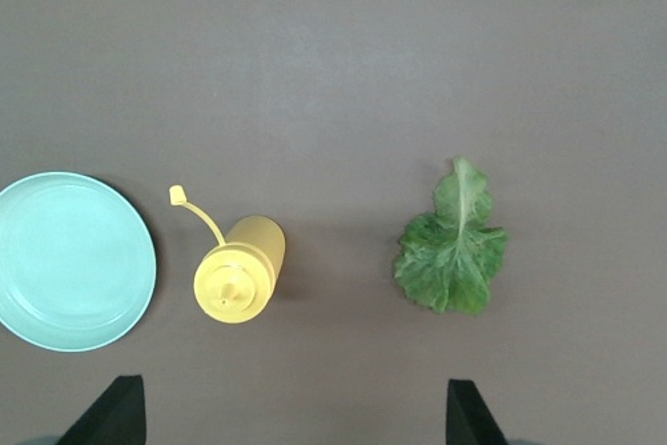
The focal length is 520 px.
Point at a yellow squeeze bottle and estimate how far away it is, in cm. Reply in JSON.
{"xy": [238, 272], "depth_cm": 39.5}
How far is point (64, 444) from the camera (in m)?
0.115
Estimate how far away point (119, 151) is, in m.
0.556
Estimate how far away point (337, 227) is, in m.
0.566
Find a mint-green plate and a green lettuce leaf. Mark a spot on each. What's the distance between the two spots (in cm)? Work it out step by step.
Mint-green plate: pixel (63, 248), depth ≈ 56.3 cm
Green lettuce leaf: pixel (447, 261), depth ≈ 55.5 cm
Difference in the image plane ≈ 42.1 cm
Depth difference = 56.3 - 55.5 = 0.8 cm
Total distance = sqrt(difference in the image plane^2 + depth difference^2) = sqrt(42.1^2 + 0.8^2) = 42.1 cm
